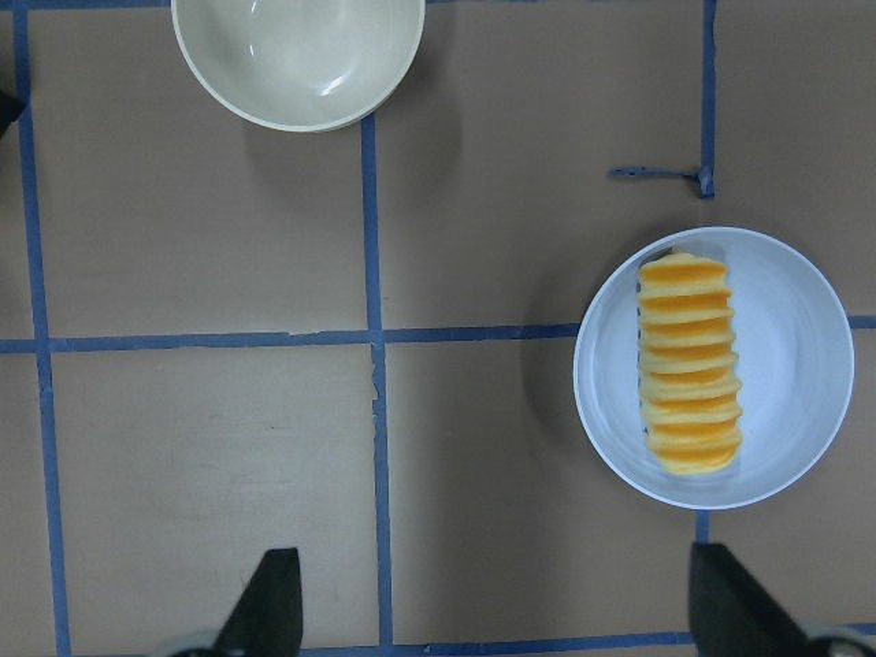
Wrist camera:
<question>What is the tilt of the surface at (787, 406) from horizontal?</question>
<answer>around 33°</answer>
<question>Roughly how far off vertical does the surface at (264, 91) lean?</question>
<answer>around 35°</answer>
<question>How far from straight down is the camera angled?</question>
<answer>around 6°</answer>
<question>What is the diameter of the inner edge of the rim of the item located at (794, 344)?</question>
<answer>around 18.2 centimetres</answer>
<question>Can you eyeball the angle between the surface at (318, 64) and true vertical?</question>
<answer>around 89°</answer>
